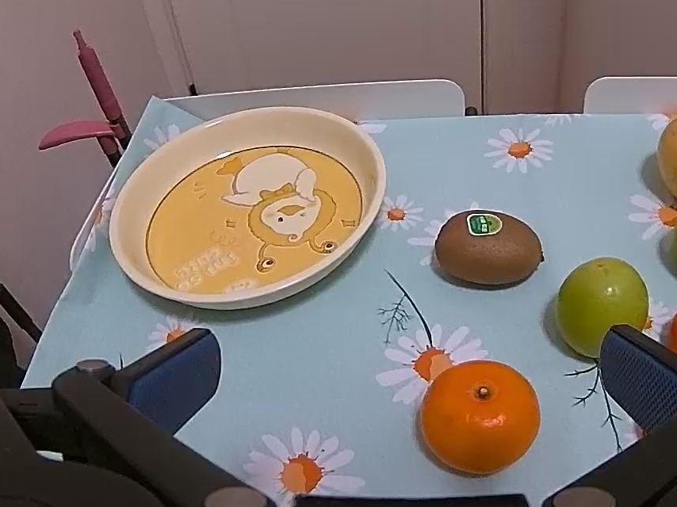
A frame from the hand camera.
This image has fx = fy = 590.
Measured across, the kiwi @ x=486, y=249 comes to 0.045 metres.
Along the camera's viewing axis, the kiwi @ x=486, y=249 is 0.347 metres out.
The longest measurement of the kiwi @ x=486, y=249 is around 0.065 metres.
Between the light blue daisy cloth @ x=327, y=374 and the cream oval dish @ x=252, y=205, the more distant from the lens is the cream oval dish.
